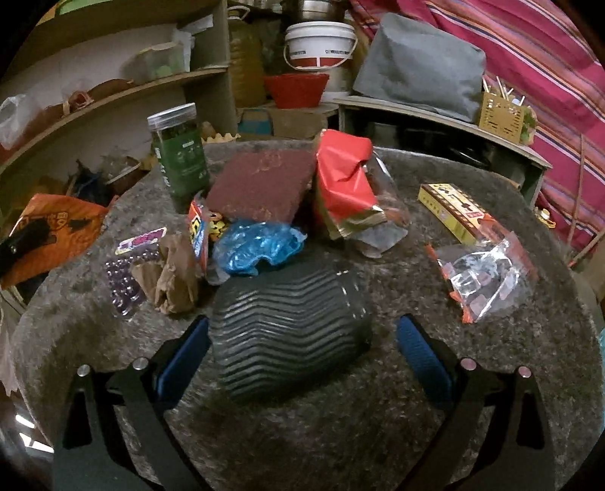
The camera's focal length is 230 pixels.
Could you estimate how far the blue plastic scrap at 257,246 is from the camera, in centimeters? About 12.6 centimeters
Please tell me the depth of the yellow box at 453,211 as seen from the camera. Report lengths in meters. About 0.204 meters
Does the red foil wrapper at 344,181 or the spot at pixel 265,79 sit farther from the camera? The spot at pixel 265,79
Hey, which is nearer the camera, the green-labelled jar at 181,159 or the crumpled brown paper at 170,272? The crumpled brown paper
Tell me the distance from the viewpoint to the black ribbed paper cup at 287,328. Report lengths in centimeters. About 9.7 centimeters
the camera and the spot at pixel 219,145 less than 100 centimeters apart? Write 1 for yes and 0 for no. 1
